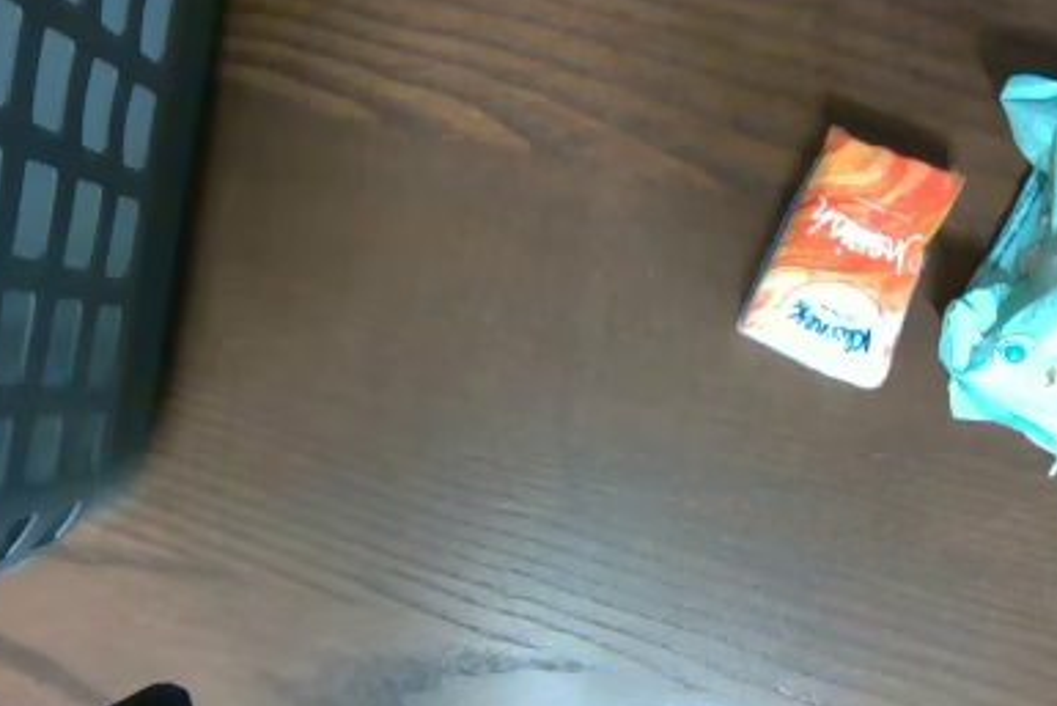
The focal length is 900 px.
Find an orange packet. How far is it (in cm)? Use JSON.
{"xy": [827, 306], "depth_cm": 28.8}
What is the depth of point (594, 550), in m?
0.330
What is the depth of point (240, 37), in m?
0.339
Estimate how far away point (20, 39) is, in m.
0.225
